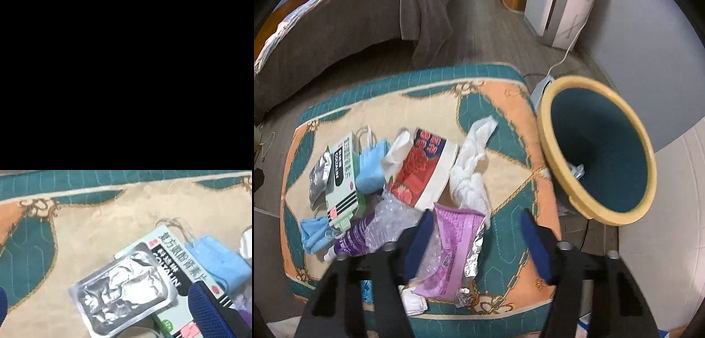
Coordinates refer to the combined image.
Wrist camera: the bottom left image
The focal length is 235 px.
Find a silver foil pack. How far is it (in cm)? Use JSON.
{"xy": [123, 297], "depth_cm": 21.5}
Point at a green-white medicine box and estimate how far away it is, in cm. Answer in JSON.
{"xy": [175, 260], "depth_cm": 23.9}
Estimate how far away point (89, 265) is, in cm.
25.8
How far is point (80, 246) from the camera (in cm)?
26.9
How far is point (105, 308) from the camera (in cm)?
21.8
